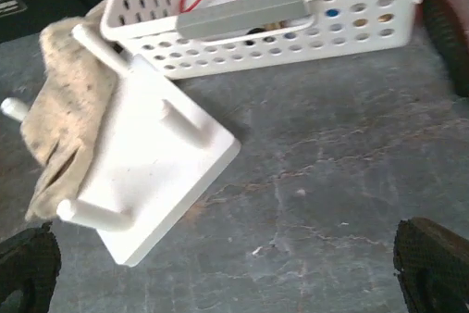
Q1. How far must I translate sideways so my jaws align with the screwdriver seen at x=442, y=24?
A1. Something like 14.0cm right.

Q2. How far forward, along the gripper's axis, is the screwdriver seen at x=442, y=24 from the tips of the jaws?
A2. 15.8cm.

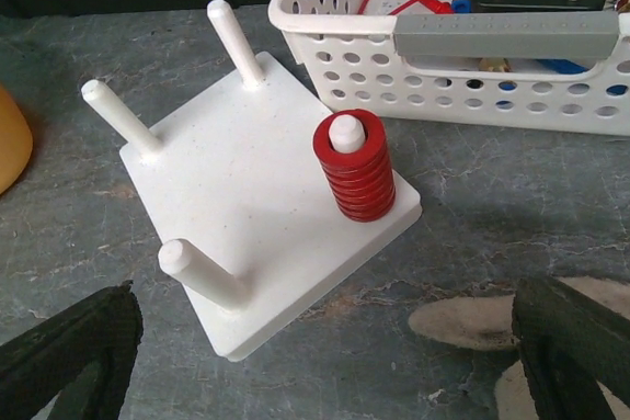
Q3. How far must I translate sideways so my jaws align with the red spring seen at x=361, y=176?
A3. Something like 1.8cm right.

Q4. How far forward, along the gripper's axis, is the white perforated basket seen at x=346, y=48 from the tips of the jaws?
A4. 13.5cm.

